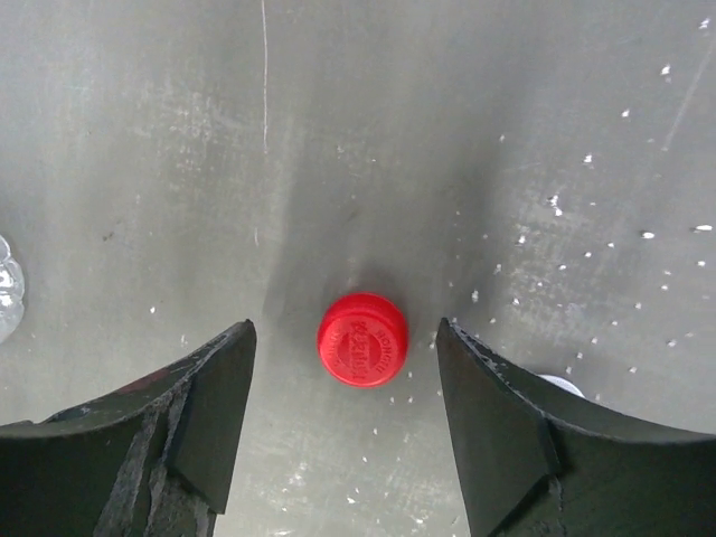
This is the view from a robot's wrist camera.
Splitting the image with a vertical line between the red cap seen at (x=364, y=327) and the bottle seen at (x=11, y=273), is the red cap seen at (x=364, y=327) in the right or left part? Format: JSON
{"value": "right"}
If a finger tracing straight across the picture must touch the red cap seen at (x=364, y=327) before the bottle seen at (x=11, y=273), does it start from the left or right? Format: JSON
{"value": "right"}
